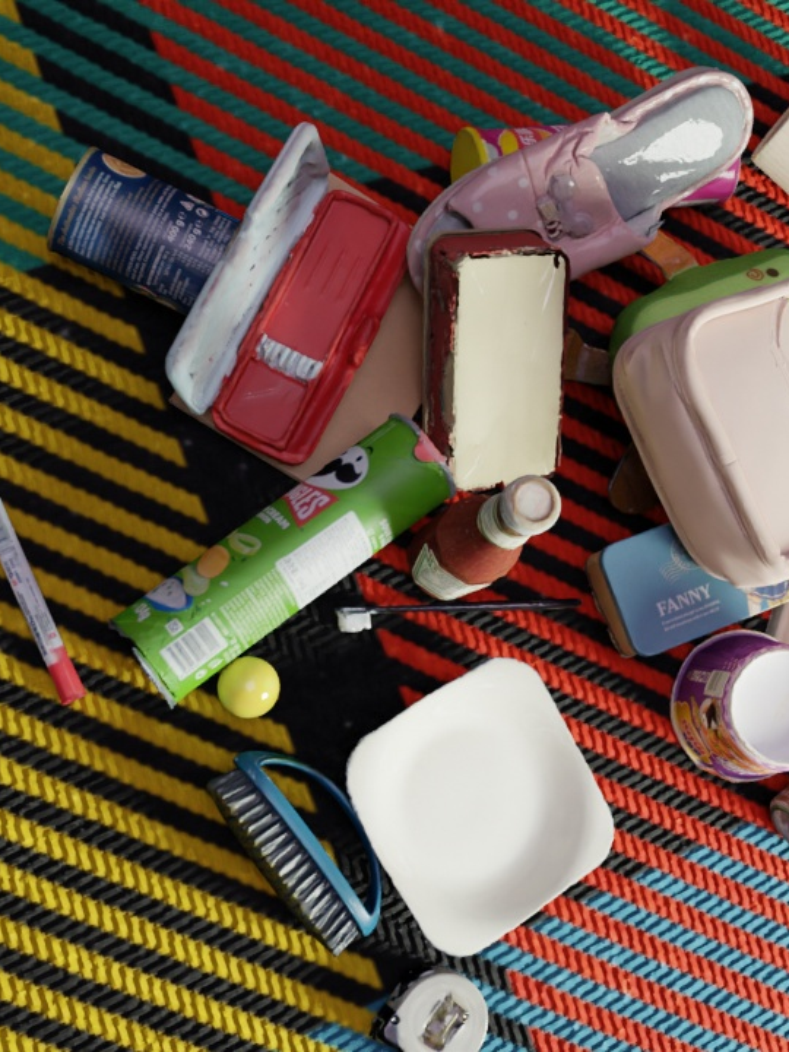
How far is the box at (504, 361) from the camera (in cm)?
90.8
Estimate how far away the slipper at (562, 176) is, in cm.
94.3
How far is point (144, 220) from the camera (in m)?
0.859
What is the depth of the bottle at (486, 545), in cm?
85.9
